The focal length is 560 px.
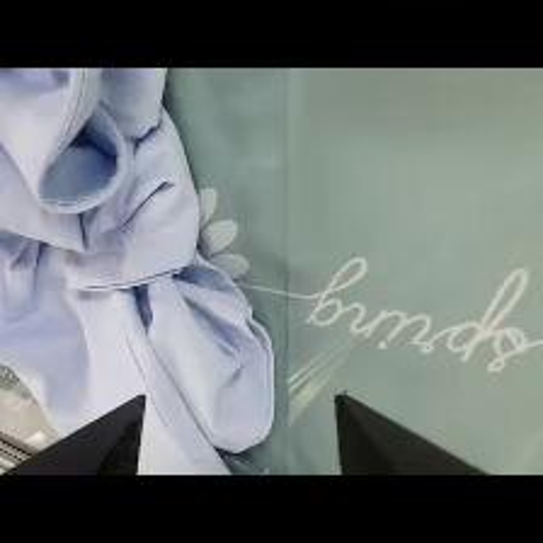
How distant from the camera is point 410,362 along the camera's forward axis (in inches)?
9.87

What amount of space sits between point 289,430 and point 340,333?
72mm

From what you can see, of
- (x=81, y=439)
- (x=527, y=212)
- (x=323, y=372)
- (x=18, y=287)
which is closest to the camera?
(x=81, y=439)

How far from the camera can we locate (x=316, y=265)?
0.854 feet

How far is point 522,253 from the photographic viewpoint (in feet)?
0.689

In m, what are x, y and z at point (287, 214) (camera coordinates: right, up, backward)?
(0.024, 0.041, -0.259)

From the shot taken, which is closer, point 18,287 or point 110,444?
point 110,444

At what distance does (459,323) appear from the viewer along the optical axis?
232 mm

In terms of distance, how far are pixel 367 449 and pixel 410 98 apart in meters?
0.134

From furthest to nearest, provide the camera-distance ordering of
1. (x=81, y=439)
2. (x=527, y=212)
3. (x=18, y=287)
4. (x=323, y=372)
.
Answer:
(x=18, y=287), (x=323, y=372), (x=527, y=212), (x=81, y=439)

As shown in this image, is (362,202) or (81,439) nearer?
(81,439)

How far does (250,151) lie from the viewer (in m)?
0.258

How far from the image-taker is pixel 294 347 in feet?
0.932

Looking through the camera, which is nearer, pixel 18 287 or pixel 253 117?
pixel 253 117

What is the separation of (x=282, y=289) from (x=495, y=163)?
0.364 ft

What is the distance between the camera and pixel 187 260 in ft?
0.972

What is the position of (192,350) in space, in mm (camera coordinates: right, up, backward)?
(-24, -27, -308)

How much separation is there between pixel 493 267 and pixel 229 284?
12.8 cm

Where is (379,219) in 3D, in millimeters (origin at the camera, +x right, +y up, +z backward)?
(61, 35, -236)

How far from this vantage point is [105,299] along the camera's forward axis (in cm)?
33.0

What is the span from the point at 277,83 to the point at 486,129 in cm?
8.7

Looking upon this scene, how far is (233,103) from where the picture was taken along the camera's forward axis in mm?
253

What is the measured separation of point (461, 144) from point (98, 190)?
18.2cm
